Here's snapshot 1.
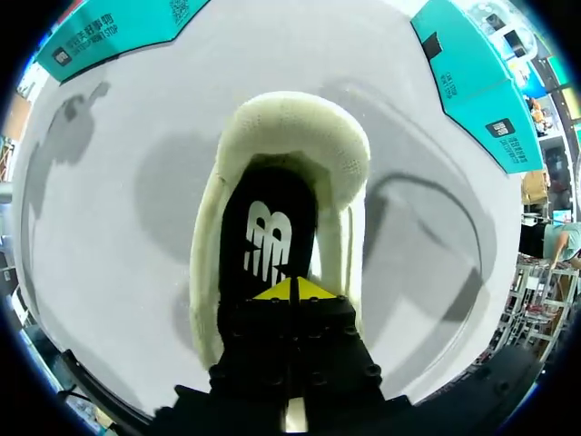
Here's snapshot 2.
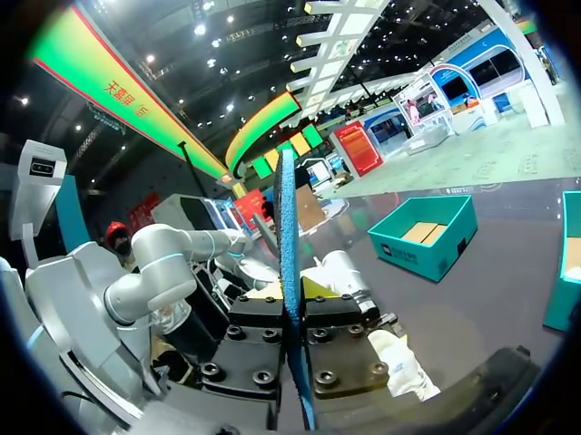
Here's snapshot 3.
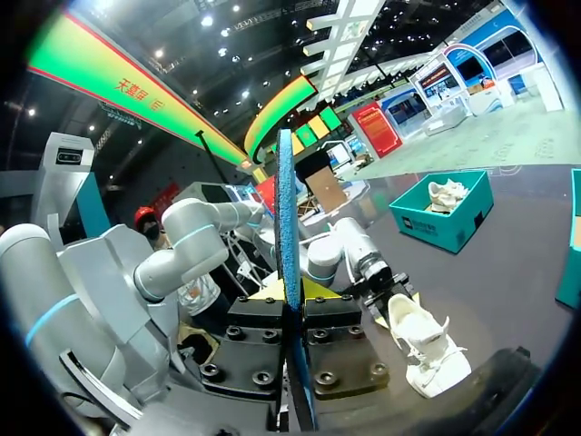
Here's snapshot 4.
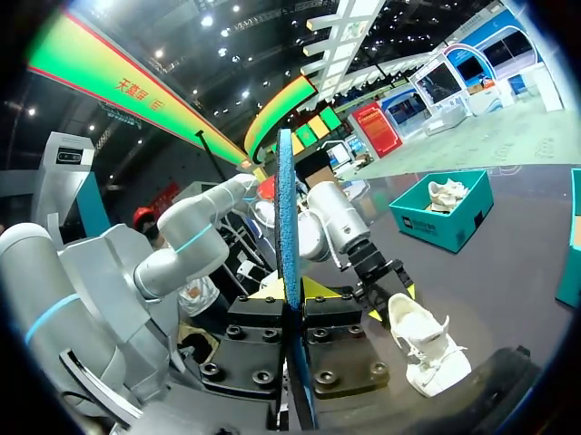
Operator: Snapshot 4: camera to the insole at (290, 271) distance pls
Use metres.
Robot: 0.093 m
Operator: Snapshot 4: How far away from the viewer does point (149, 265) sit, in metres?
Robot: 0.378 m
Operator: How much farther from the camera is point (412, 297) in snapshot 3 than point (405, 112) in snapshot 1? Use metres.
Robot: 0.181 m
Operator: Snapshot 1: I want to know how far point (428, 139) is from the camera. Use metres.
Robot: 0.193 m
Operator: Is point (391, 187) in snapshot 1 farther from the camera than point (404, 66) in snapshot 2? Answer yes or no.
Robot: No
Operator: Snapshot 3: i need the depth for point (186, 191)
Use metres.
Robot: 4.946 m
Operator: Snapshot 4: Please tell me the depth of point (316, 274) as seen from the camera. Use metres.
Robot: 0.943 m
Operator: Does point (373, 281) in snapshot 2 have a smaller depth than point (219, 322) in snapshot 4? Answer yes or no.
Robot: Yes
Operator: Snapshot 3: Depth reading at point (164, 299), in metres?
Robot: 0.447 m
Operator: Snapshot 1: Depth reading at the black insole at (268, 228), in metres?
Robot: 0.116 m
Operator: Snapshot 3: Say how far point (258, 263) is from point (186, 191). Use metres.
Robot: 3.723 m
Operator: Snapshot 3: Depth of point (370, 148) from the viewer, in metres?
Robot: 7.119 m
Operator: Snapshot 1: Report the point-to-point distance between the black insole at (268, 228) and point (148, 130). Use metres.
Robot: 0.158 m
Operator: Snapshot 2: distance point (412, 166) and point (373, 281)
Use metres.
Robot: 5.457 m
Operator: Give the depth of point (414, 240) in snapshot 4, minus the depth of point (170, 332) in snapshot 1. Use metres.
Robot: 0.520 m
